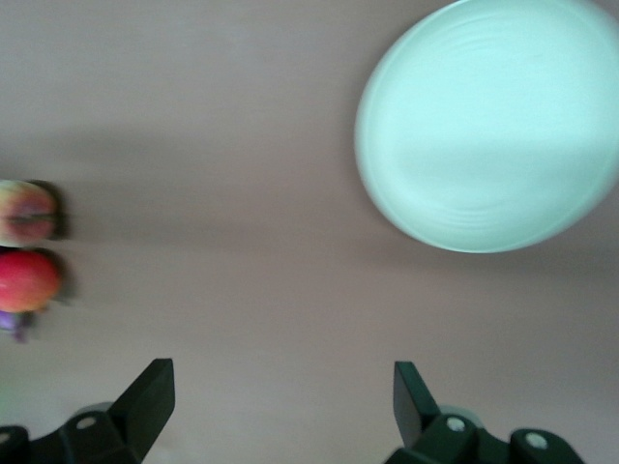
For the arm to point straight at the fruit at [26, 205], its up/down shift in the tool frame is 6.1 centimeters up.
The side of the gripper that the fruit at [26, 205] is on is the left.
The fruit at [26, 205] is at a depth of 42.8 centimeters.
